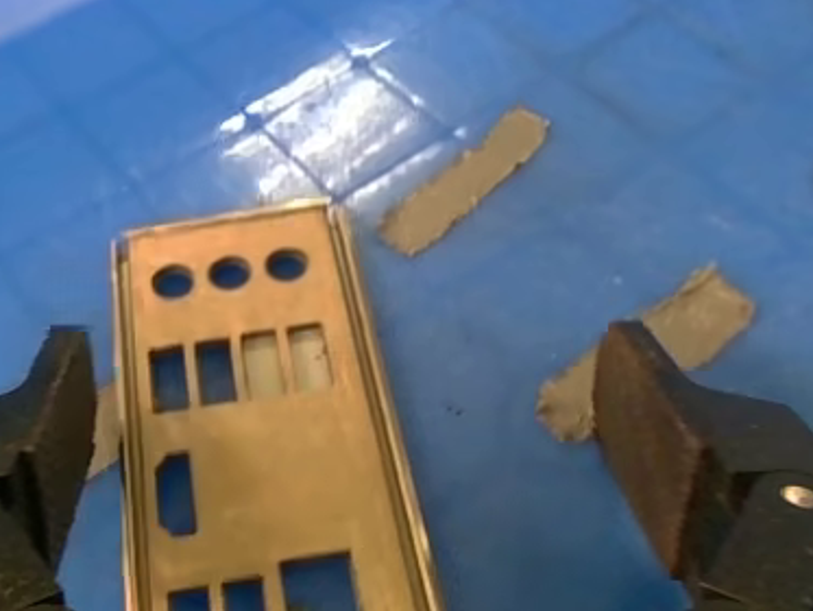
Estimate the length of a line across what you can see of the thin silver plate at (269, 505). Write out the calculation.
True size ≈ 4.7 cm
Edges: (123, 521), (408, 471)
Apparent size = √((408 − 123)² + (521 − 471)²) = 289 px
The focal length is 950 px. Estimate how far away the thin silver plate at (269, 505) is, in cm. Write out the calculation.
Distance from the camera = focal length × true size ÷ apparent size = 950 × 4.7 ÷ 289 = 15.4 cm
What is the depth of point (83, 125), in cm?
21.5
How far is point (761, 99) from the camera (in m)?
0.201
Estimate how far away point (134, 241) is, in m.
0.189
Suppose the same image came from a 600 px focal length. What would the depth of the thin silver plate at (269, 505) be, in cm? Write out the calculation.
Distance from the camera = focal length × true size ÷ apparent size = 600 × 4.7 ÷ 289 = 9.8 cm
